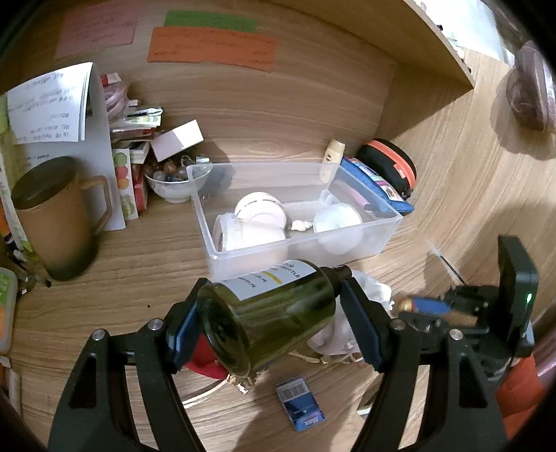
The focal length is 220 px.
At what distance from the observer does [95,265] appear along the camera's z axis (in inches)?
7.19

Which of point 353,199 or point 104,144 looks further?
point 353,199

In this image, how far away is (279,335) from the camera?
8.0cm

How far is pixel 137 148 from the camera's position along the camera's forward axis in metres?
0.212

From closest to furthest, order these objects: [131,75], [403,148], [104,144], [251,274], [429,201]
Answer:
1. [251,274]
2. [104,144]
3. [131,75]
4. [429,201]
5. [403,148]

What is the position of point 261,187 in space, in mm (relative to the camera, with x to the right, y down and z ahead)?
(-26, -59, 326)

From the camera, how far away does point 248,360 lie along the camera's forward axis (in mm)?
73

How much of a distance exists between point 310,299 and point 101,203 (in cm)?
24.8

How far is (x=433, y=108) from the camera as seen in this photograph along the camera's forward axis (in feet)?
1.057

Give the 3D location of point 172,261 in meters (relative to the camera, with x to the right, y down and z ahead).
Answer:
(-0.121, 0.040, 0.225)

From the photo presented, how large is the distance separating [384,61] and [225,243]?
0.529 metres

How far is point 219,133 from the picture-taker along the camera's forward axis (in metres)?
0.343

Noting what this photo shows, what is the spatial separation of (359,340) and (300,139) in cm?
41.2

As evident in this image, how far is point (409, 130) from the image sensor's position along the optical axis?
1.290 ft

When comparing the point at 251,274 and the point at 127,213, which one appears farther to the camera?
the point at 127,213

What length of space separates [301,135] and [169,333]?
1.399 feet

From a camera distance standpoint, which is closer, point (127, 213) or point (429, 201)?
point (127, 213)

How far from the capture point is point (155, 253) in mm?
224

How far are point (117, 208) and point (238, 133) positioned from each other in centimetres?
24.2

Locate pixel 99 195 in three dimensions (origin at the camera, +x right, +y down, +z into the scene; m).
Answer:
(-0.203, -0.035, 0.181)

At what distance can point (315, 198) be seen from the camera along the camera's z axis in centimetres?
39.9

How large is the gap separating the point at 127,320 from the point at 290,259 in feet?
0.569

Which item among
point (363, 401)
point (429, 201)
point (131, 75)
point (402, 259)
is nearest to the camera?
point (363, 401)
